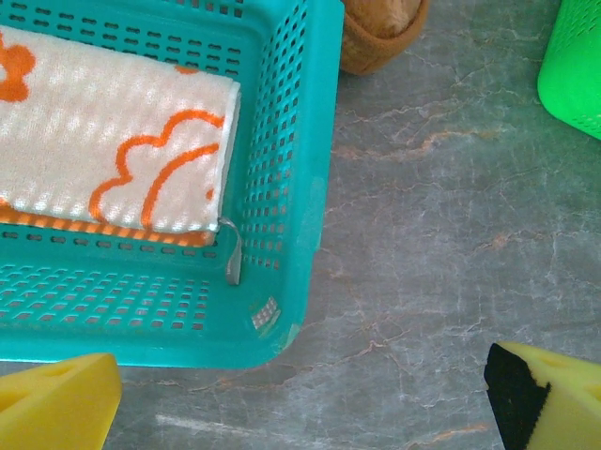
Question: Give me the range from the camera to the spot at (378, 169).
Answer: 31.6 centimetres.

Question: is the spot at (439, 109) behind the spot at (161, 429) depth-wise
(Y/N)
Answer: Y.

Question: closer one? the spot at (562, 209) / the spot at (316, 104)
Answer: The spot at (316, 104).

Question: What is the distance between the camera and the spot at (233, 327)?
Answer: 20.0 centimetres.

